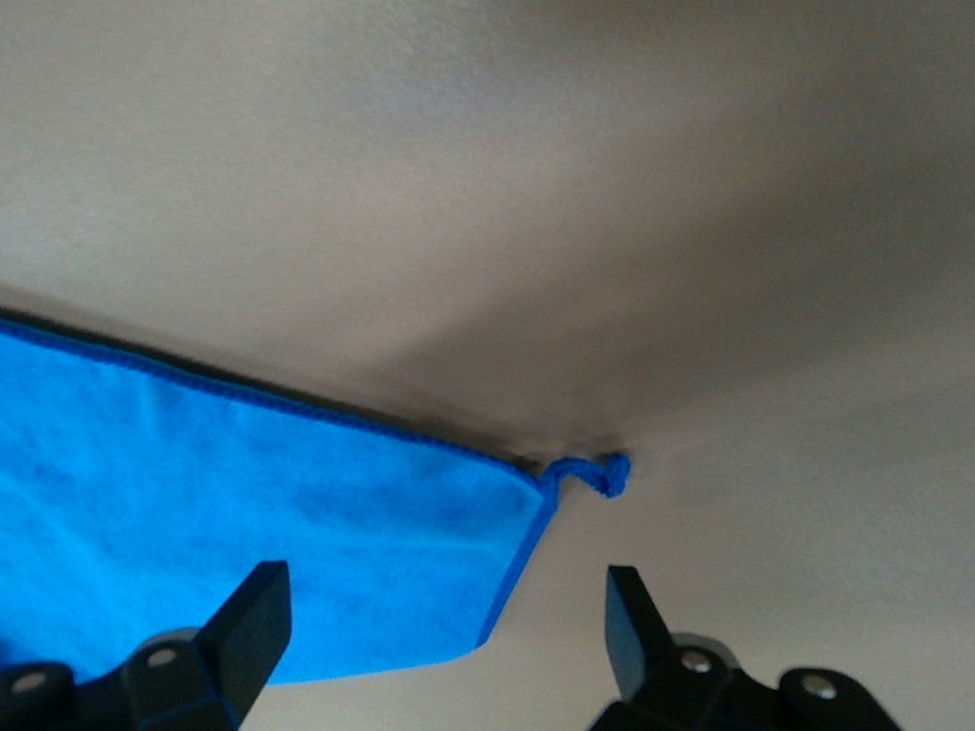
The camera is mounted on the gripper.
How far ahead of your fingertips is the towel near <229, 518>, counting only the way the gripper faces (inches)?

2.9 in

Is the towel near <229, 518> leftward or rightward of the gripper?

left

